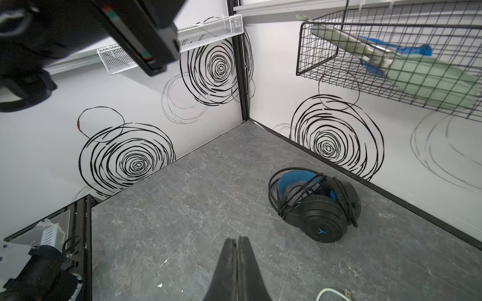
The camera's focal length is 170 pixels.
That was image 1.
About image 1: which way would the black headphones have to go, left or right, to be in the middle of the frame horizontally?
left
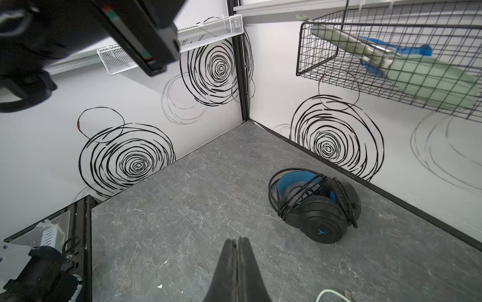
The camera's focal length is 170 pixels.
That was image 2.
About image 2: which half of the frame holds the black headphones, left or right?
right
